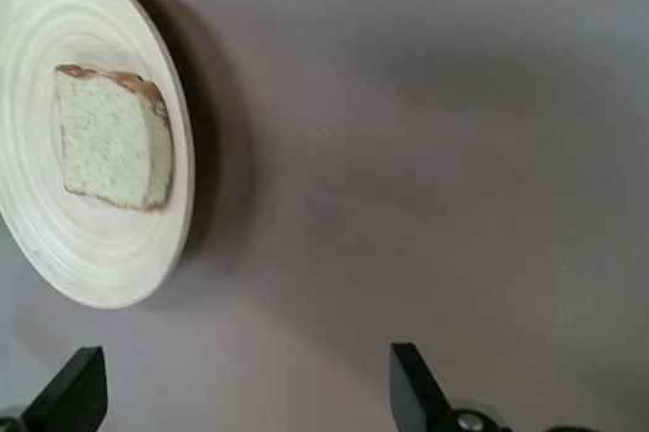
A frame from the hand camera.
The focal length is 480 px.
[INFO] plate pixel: column 41, row 14
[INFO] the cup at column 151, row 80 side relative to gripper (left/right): Cup not visible.
